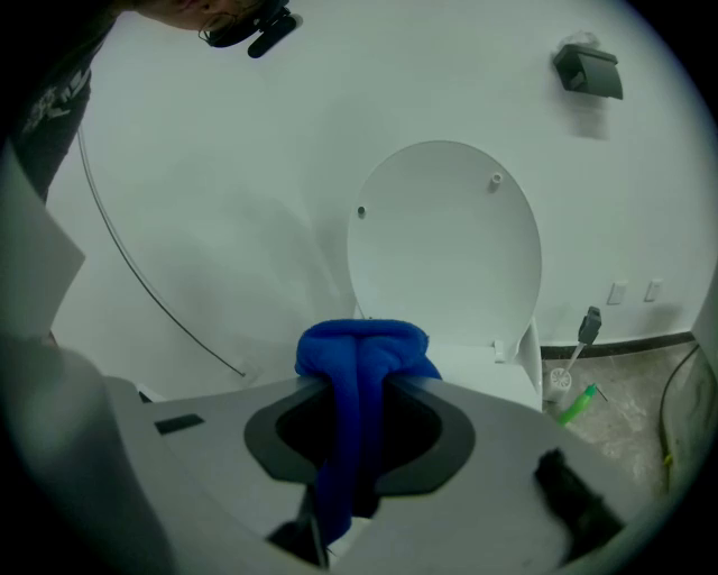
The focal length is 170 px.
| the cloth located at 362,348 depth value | 9.7 cm |
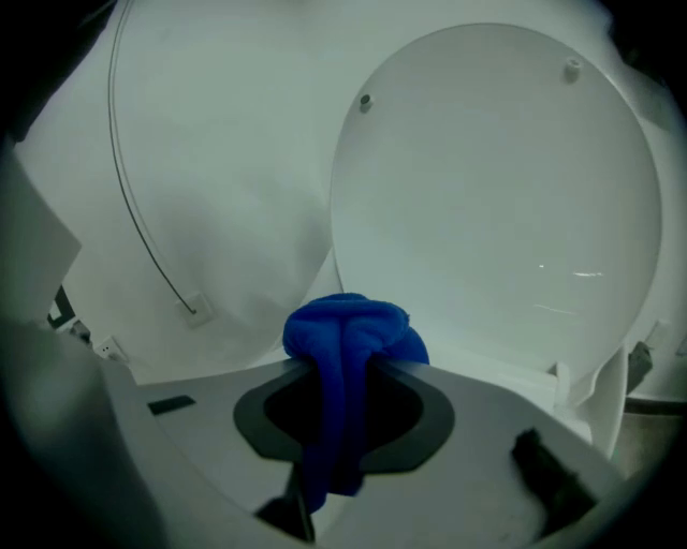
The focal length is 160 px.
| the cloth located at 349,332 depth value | 9.3 cm |
